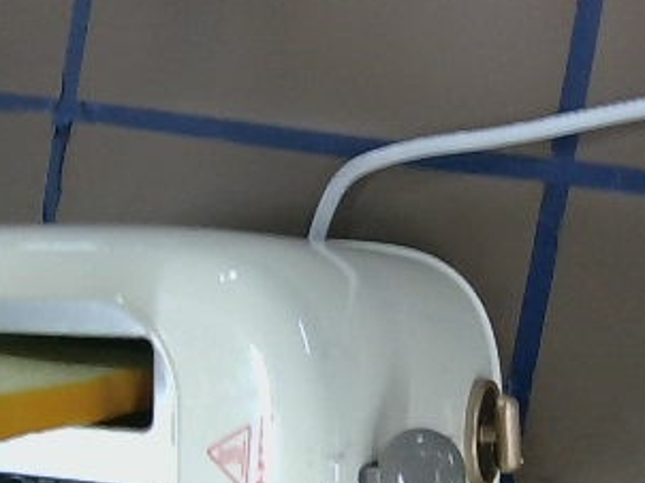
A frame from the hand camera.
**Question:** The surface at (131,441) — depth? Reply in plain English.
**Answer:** Somewhere near 27.4 cm.

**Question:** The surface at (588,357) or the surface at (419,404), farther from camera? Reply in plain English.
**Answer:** The surface at (588,357) is farther.

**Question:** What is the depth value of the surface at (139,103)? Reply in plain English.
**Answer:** It's 47.0 cm away.

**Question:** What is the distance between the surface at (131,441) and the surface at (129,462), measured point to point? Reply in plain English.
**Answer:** Roughly 0.6 cm.

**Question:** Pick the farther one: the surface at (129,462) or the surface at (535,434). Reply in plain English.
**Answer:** the surface at (535,434)

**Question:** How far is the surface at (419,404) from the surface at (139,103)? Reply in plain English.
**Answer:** Best guess: 24.0 cm.

